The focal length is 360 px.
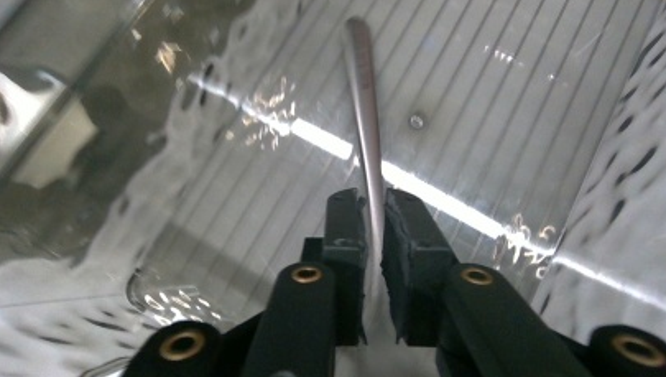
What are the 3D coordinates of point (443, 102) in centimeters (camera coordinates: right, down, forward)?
(5.0, -3.9, 16.2)

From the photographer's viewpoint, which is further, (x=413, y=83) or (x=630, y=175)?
(x=413, y=83)

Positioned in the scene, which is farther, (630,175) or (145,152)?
(145,152)

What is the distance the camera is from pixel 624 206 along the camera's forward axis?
4.68 inches

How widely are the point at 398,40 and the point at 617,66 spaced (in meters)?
0.100

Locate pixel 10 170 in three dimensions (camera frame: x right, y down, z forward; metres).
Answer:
(-0.149, -0.008, 0.165)

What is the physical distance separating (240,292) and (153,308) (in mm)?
37

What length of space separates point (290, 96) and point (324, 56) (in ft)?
0.084

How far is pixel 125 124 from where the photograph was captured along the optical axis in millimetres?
166

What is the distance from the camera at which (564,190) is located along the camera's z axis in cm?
15.1

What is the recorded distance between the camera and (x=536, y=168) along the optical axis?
6.04 inches

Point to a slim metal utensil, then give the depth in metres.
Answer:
[364, 99], 0.162 metres

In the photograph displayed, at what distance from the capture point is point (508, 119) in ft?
0.522

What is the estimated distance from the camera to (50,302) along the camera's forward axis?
0.494 ft

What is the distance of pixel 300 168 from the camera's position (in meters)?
0.157

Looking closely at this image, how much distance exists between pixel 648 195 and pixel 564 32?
95 millimetres

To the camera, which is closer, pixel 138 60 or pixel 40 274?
pixel 40 274

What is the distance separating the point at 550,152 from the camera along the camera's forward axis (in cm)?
15.5
